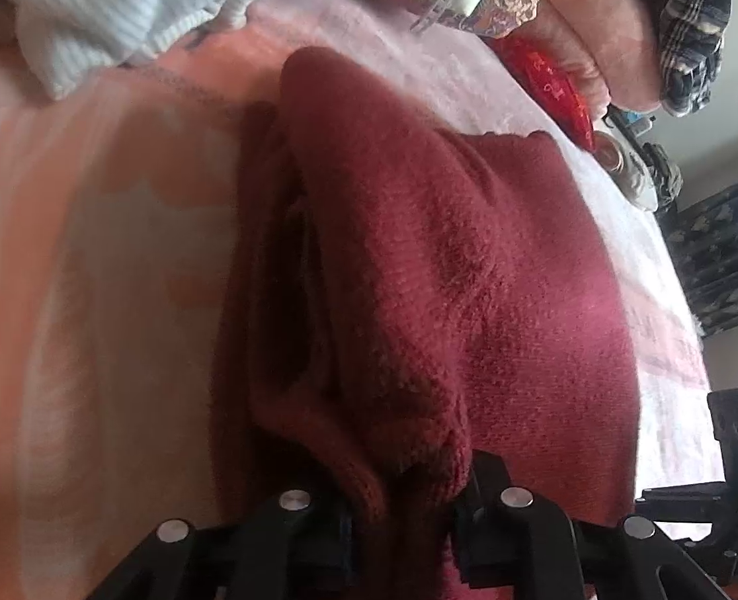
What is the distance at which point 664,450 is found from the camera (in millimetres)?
357

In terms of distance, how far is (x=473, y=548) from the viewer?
0.212 ft

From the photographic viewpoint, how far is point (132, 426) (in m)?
0.116

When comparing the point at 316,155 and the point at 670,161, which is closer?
the point at 316,155

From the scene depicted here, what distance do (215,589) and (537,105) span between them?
694 mm

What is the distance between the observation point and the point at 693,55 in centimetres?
49.8

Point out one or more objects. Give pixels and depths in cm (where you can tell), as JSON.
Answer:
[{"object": "pink patterned blanket", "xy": [40, 263]}, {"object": "dark red knit garment", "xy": [437, 263], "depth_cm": 11.6}]

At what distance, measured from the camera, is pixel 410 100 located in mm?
297

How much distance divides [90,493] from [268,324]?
0.083 metres

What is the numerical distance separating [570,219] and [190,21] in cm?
24.4

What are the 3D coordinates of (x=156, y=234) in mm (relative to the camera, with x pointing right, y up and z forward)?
(-87, 27, 148)

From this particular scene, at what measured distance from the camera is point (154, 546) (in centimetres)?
6.0

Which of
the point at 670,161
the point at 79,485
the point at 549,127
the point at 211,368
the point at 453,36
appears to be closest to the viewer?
the point at 79,485

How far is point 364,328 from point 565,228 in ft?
0.522

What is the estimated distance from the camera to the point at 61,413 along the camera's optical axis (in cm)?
10.1

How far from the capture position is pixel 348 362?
93mm

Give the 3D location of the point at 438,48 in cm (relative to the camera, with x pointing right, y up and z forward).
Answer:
(7.5, 29.6, 40.7)

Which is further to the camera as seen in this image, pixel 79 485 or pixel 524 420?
pixel 524 420
